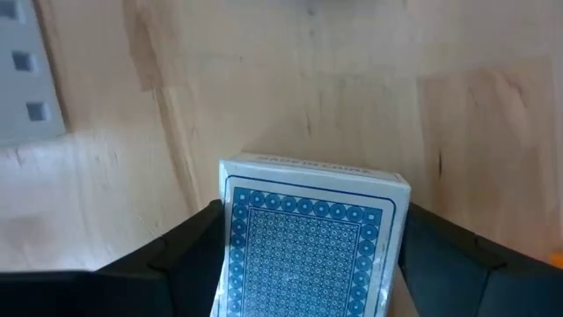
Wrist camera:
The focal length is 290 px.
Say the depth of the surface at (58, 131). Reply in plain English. The image puts the surface at (58, 131) at a depth of 124mm.
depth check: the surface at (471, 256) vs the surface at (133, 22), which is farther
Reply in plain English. Of the surface at (471, 256) and the surface at (133, 22), the more distant from the viewpoint is the surface at (133, 22).
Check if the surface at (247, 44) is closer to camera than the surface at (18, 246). yes
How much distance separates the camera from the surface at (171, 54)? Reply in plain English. Measured from the camera, the surface at (171, 54) is 110mm away.
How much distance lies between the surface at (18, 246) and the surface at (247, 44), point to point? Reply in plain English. The distance of the surface at (18, 246) from the surface at (247, 44) is about 149mm.
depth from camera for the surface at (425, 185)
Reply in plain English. The surface at (425, 185) is at a depth of 105mm.
